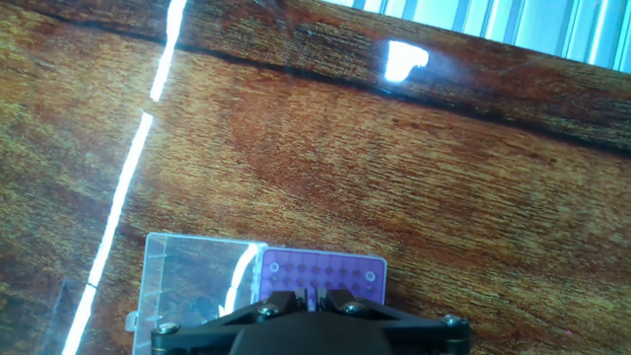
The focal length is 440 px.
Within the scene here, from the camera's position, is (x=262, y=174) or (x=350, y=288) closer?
(x=350, y=288)

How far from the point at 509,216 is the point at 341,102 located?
5.94 inches

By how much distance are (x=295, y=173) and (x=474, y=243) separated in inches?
5.63

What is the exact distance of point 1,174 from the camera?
35.5 cm

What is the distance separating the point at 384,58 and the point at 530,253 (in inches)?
7.15

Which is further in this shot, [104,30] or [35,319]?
[104,30]

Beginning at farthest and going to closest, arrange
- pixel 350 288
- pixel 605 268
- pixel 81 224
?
pixel 81 224 → pixel 605 268 → pixel 350 288

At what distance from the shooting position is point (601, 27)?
13.43 inches

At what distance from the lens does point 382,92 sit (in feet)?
1.129

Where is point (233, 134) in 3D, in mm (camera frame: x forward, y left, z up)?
(348, 67, 30)

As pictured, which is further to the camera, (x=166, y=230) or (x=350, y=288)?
(x=166, y=230)

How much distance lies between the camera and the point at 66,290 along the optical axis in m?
0.342

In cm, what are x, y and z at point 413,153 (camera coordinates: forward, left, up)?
(33.8, -7.2, 1.5)

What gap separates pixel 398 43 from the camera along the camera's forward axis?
34.7 centimetres

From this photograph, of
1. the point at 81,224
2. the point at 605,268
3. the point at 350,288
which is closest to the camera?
the point at 350,288

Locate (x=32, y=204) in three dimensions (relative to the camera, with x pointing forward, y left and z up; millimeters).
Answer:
(351, 225, -25)

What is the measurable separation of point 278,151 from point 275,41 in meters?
0.088

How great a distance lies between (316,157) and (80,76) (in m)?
0.202

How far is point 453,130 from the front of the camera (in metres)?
0.337

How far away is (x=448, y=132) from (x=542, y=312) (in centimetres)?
14.5

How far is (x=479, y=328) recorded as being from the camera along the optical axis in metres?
0.322

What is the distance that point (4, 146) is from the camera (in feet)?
1.172

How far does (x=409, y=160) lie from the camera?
337 mm
